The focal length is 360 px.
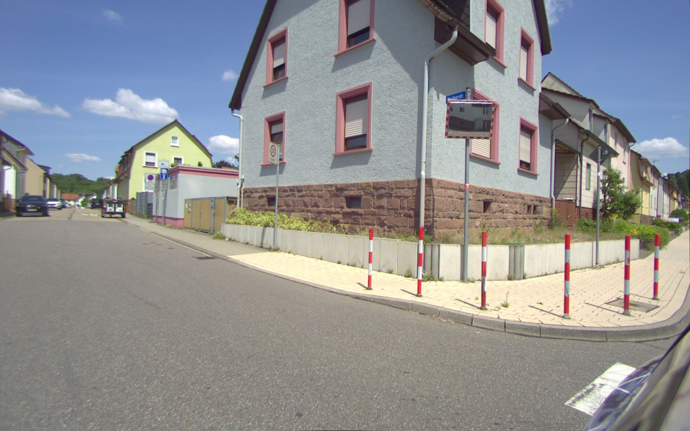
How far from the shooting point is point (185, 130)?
42842mm

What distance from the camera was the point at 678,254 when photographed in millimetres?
14097

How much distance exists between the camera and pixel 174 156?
42.2m

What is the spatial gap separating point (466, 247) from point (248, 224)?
25.6ft

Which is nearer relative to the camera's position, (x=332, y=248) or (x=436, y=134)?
(x=436, y=134)

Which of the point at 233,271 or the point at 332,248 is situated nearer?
the point at 233,271

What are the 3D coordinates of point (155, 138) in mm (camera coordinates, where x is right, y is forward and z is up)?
(-21243, 41026, 8038)

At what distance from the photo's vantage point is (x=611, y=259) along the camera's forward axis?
33.5 feet

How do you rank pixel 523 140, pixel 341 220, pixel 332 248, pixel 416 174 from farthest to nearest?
pixel 523 140
pixel 341 220
pixel 332 248
pixel 416 174

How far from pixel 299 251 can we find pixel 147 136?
3764 cm

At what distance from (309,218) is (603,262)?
847 cm

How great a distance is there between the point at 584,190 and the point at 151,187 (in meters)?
25.1

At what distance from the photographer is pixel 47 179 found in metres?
77.5

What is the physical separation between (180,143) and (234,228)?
112 ft

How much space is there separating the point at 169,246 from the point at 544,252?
10.7 m

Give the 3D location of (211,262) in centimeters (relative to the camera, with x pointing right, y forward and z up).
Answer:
(-322, 892, -122)

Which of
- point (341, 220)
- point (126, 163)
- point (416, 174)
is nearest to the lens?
point (416, 174)

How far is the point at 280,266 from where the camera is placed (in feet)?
27.4

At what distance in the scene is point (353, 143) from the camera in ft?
34.7

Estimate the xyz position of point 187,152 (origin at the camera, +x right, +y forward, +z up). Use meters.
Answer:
(-18.45, 43.05, 6.81)

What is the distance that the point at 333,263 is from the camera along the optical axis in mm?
8809

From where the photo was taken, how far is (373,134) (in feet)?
30.7

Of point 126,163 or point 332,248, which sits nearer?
point 332,248
